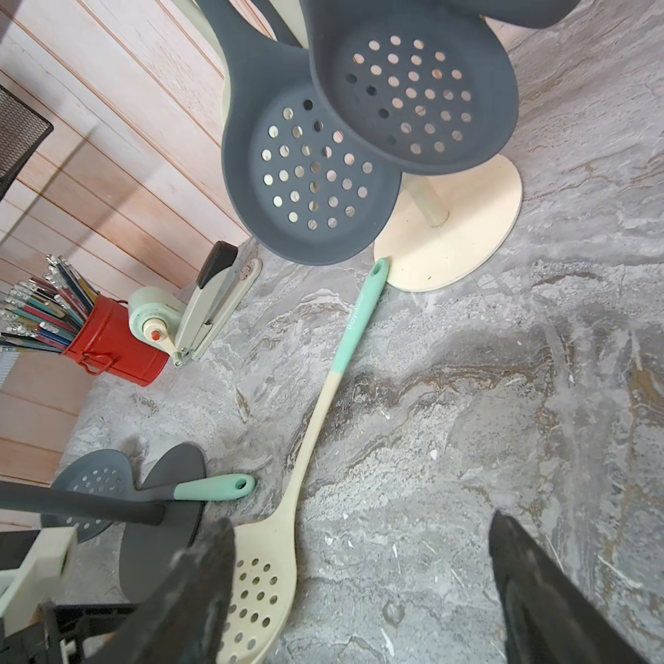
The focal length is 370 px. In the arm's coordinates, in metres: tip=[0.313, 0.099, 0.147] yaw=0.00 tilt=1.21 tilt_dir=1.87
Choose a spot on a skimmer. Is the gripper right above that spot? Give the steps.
Skimmer: at (260, 581)
Spot straight below the gripper: (536, 581)
Gap right in the picture ~ -0.194 m
Gap up in the picture ~ 0.005 m
Picture right, in the arm's axes = (cos(yaw), sin(yaw)) = (cos(0.00), sin(0.00)) = (1.000, 0.000)
Picture up, in the arm's axes = (-sin(yaw), cos(yaw)) = (0.000, 1.000)
Move = gap right * picture right + gap up * picture up = -0.194 * (1.000, 0.000) + 0.005 * (0.000, 1.000) = (-0.194, 0.005) m
New position = tip + move = (0.313, 0.099) + (-0.194, 0.005) = (0.119, 0.104) m
Distance to move = sqrt((-0.194)**2 + 0.005**2) = 0.194 m
Lined up (within 0.02 m)? 0.194 >= 0.02, so no
